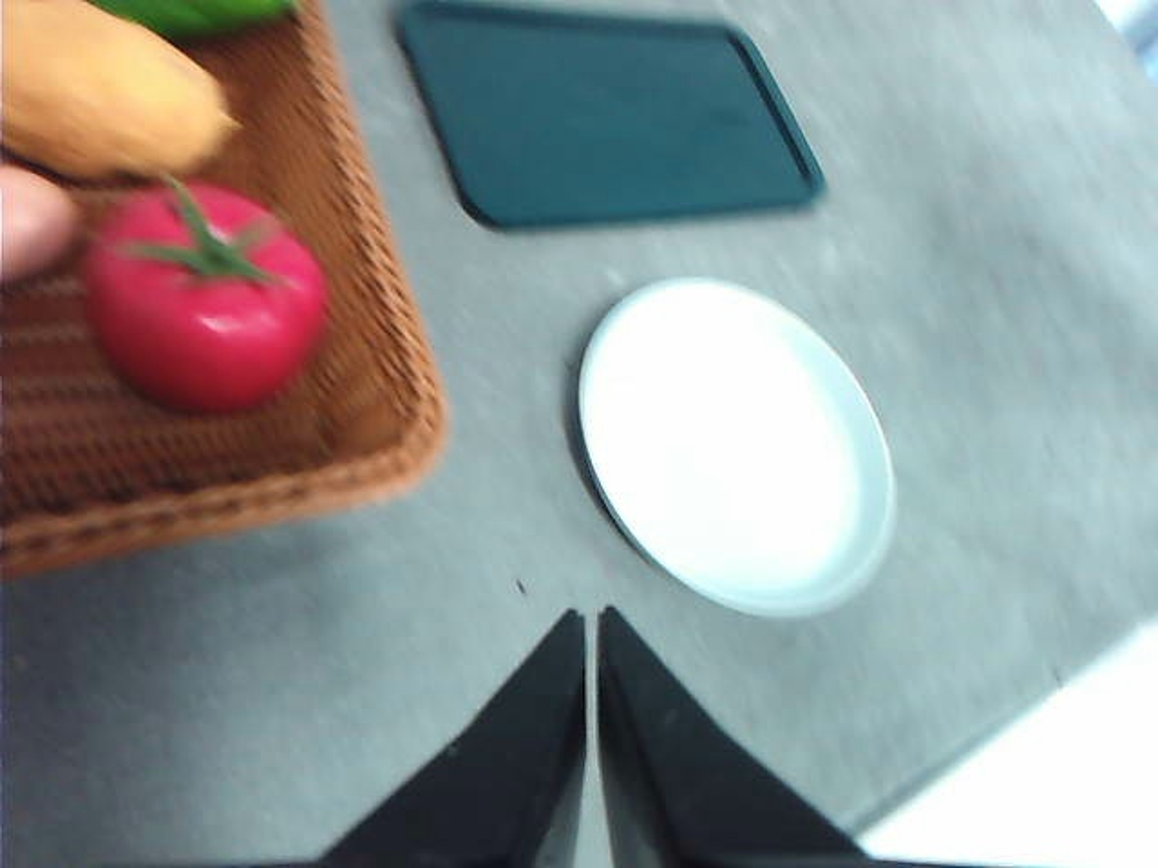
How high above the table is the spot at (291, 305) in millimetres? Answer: 76
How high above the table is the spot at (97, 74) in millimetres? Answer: 67
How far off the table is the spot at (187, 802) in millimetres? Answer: 0
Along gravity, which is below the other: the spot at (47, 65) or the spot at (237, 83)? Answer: spot at (237, 83)
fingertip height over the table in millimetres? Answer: 224
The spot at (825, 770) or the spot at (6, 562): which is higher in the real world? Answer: spot at (6, 562)
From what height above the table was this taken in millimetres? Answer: 336
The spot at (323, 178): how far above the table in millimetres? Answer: 49
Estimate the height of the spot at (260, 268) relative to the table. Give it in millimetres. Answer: 80
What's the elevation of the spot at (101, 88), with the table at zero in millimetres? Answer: 65
